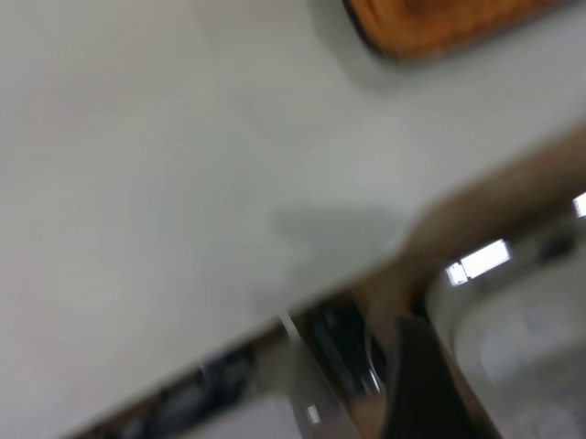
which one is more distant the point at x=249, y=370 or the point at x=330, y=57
point at x=249, y=370
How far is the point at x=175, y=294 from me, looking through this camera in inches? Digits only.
19.4
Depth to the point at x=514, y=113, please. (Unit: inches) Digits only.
18.4
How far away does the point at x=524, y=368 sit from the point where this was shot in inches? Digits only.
30.1
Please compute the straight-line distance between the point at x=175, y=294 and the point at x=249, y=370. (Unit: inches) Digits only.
30.1
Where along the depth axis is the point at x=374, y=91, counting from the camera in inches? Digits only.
18.6
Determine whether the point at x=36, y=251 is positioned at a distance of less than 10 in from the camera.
no
